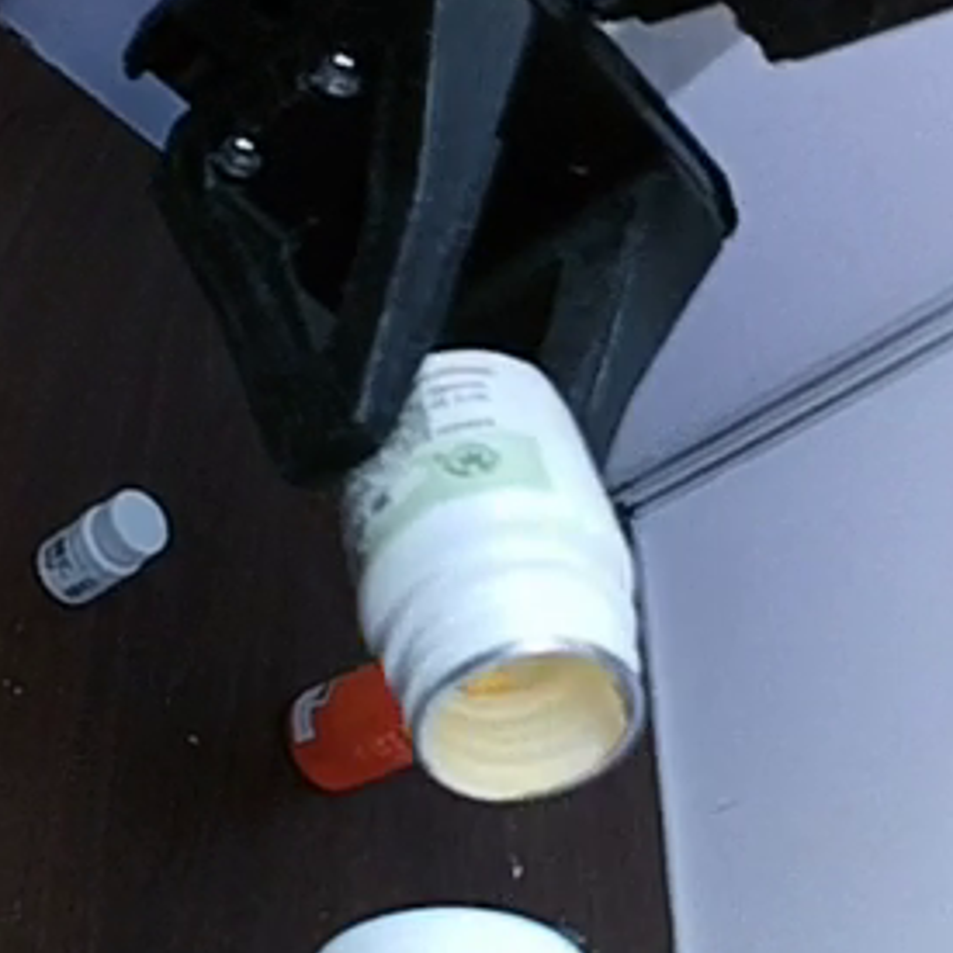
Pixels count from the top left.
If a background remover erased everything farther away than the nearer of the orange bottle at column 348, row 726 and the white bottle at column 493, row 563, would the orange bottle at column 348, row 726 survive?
no
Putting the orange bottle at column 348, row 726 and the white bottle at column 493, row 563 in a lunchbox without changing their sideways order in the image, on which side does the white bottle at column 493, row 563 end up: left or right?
right
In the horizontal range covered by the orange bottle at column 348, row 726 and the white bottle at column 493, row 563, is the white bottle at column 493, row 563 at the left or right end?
right
